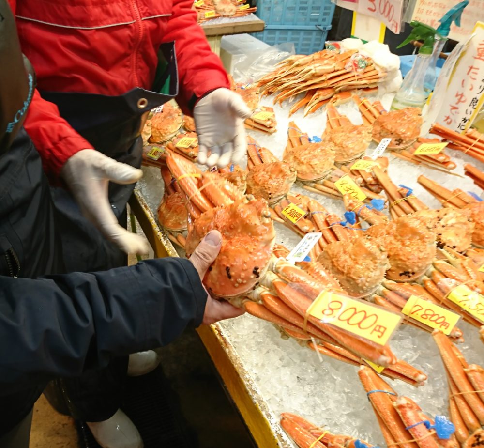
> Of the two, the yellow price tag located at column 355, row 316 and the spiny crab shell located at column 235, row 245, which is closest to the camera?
the yellow price tag
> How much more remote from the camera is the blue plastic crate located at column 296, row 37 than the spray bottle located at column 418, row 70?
33.3 inches
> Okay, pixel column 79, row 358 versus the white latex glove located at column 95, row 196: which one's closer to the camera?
pixel column 79, row 358
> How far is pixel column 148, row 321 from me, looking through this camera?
26.6 inches
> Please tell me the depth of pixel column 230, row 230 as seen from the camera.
32.6 inches
